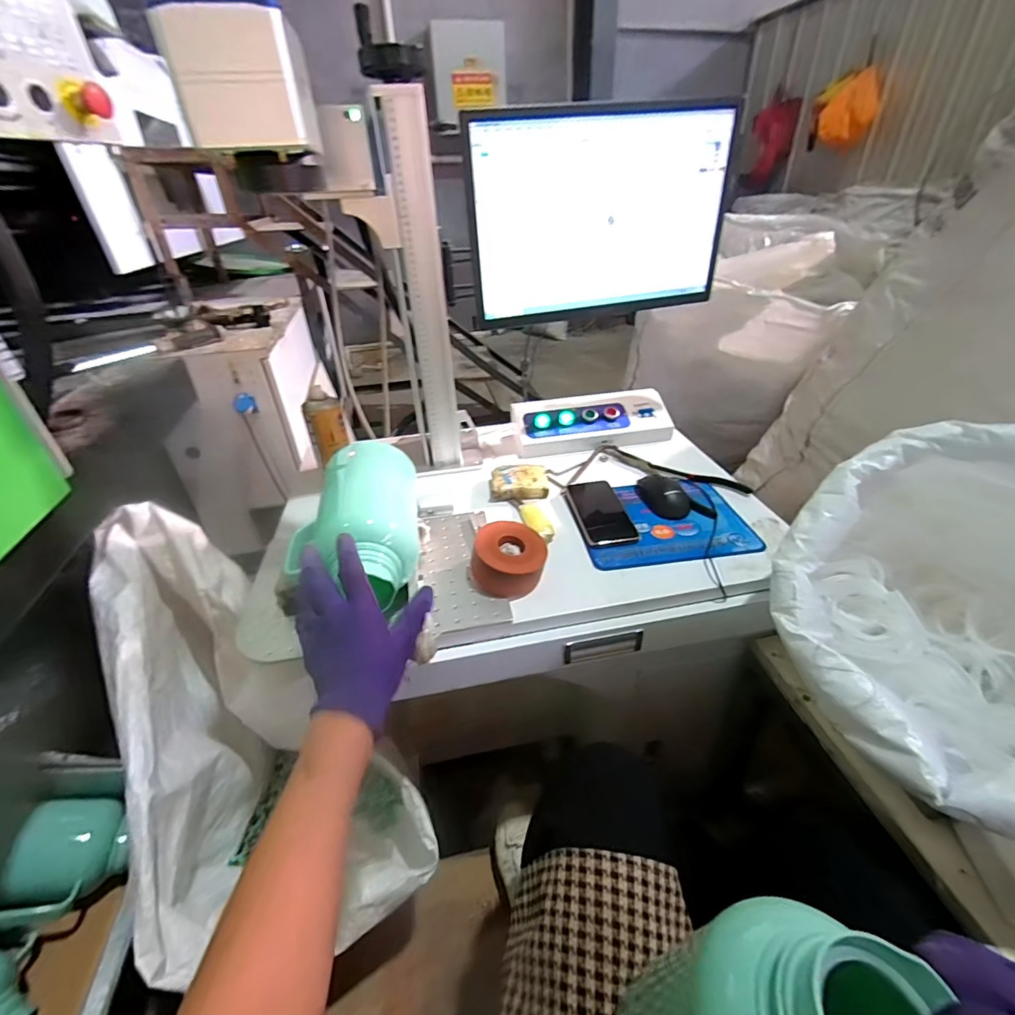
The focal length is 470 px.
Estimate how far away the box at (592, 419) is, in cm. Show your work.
Edge pixels: (515, 432), (669, 414)
True size ~ 32.4 cm
Size in pixels = sqrt((669 - 515)**2 + (432 - 414)**2) = 155 px
Distance = focal length * true size / size in pixels = 470 * 32.4 / 155 = 98.2 cm
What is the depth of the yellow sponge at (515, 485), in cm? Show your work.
Edge pixels: (489, 485), (548, 481)
True size ~ 10.7 cm
Size in pixels = sqrt((548 - 489)**2 + (485 - 481)**2) = 59 px
Distance = focal length * true size / size in pixels = 470 * 10.7 / 59 = 85.2 cm
